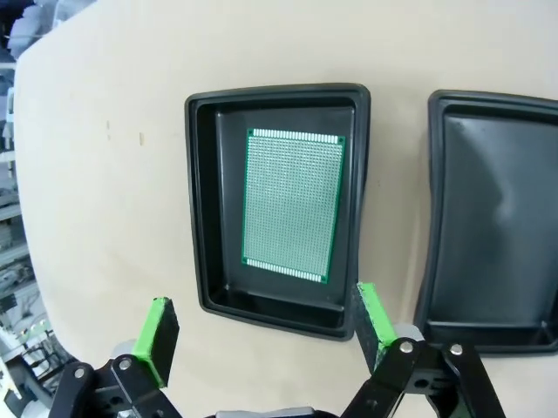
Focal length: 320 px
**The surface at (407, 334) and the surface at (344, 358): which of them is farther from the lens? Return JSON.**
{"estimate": "surface at (344, 358)"}

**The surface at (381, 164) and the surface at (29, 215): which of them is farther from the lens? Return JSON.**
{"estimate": "surface at (29, 215)"}

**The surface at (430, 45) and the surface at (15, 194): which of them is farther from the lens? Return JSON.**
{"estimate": "surface at (15, 194)"}

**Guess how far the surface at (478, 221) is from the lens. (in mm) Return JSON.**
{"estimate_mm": 197}

